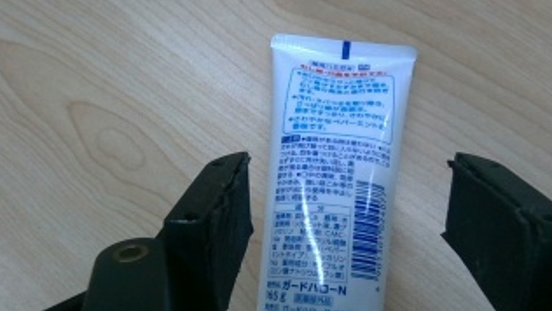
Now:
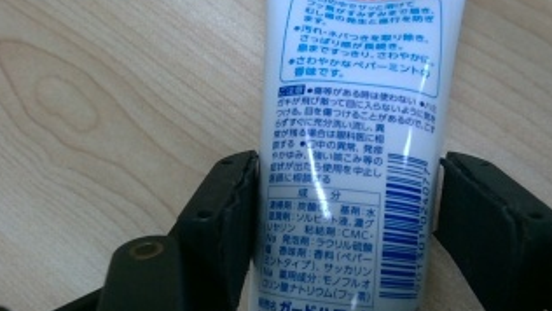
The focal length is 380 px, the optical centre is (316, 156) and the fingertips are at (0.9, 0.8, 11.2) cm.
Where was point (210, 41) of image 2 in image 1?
[230, 103]
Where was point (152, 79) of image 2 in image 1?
[186, 131]
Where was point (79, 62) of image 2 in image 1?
[131, 118]
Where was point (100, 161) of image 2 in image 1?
[144, 191]
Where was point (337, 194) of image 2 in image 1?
[321, 207]
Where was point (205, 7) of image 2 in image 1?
[227, 80]
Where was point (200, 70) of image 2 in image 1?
[222, 125]
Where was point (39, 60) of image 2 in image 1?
[101, 116]
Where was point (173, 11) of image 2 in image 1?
[203, 82]
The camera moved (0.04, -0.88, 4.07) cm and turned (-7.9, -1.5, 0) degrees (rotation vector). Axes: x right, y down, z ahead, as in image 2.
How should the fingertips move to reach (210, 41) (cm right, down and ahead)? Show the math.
Match in image 1: (230, 103)
Lens distortion: small
Without the rotation = (230, 103) rotated by (7.9, 1.5, 0) degrees = (238, 49)
Shift in x = 238 - 210 = 28 px
Pixels from centre = 238 - 316 = -78 px
Depth = (focal length × move right - pixels from centre × move ahead) / shift = (380 × 0.04 - (-78) × 4.07) / 28 = (15.2 - (-317.46)) / 28 = 332.66 / 28 = 11.9 cm
Right of the camera = (x - centre x) × depth / focal length = (210 - 316) × 11.9 / 380 = -3.3 cm
Down from the camera = (y - centre y) × depth / focal length = (41 - 156) × 11.9 / 380 = -3.6 cm
From the fingertips = (right, down, depth) - fingertips = (-3.3, -3.6, 11.9) - (0.9, 0.8, 11.2) = (-4.2, -4.4, 0.7) cm
Between the fingers? no
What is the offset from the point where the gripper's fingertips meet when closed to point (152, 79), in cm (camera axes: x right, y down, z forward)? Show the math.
Match in image 1: (186, 131)
Lens distortion: small
Without the rotation = (186, 131) rotated by (7.9, 1.5, 0) degrees = (195, 78)
Shift in x = 195 - 152 = 43 px
Pixels from centre = 195 - 316 = -121 px
Depth = (focal length × move right - pixels from centre × move ahead) / shift = (380 × 0.04 - (-121) × 4.07) / 43 = (15.2 - (-492.47)) / 43 = 507.67 / 43 = 11.8 cm
Right of the camera = (x - centre x) × depth / focal length = (152 - 316) × 11.8 / 380 = -5.1 cm
Down from the camera = (y - centre y) × depth / focal length = (79 - 156) × 11.8 / 380 = -2.4 cm
From the fingertips = (right, down, depth) - fingertips = (-5.1, -2.4, 11.8) - (0.9, 0.8, 11.2) = (-6.0, -3.2, 0.6) cm
Between the fingers? no
